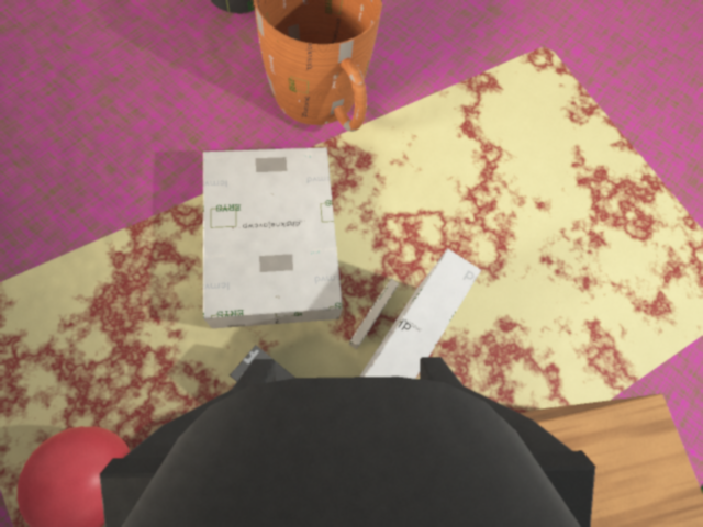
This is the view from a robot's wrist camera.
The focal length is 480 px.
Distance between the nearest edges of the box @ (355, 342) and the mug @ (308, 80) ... 5 inches
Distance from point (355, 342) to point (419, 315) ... 3 inches
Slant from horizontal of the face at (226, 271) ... 0°
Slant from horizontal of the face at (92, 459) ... 39°
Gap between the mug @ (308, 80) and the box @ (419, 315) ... 5 inches
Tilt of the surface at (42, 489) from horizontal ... 12°
